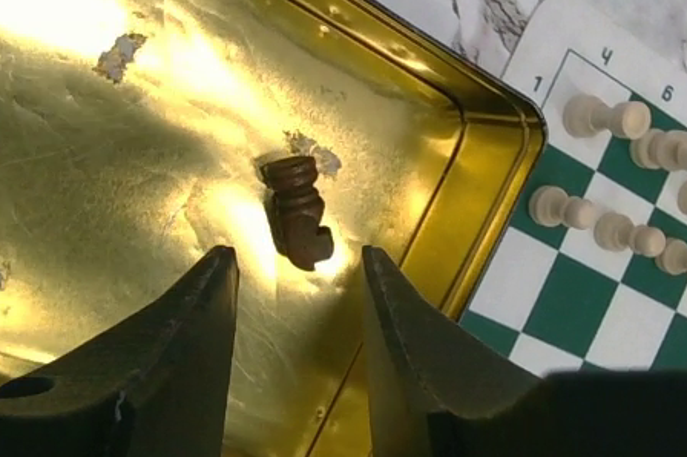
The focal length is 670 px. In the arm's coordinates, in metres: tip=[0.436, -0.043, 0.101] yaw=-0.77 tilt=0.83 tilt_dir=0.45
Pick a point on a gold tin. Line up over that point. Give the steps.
Gold tin: at (45, 177)
Spot straight below the gripper: (221, 208)
Gap right in the picture ≈ -0.056 m
Gap up in the picture ≈ 0.013 m
Picture right, in the arm's axes = (cos(yaw), sin(yaw)) = (cos(-0.77), sin(-0.77)) = (0.718, -0.696)
Picture up, in the arm's axes = (-sin(yaw), cos(yaw)) = (0.696, 0.718)
Move = gap right × picture right + gap up × picture up = -0.056 × (0.718, -0.696) + 0.013 × (0.696, 0.718) = (-0.031, 0.048) m
Target = tip + move = (0.436, -0.043) + (-0.031, 0.048) = (0.405, 0.005) m
Distance to move = √((-0.031)² + 0.048²) = 0.057 m
Already lined up (within 0.02 m)? 0.057 ≥ 0.02, so no
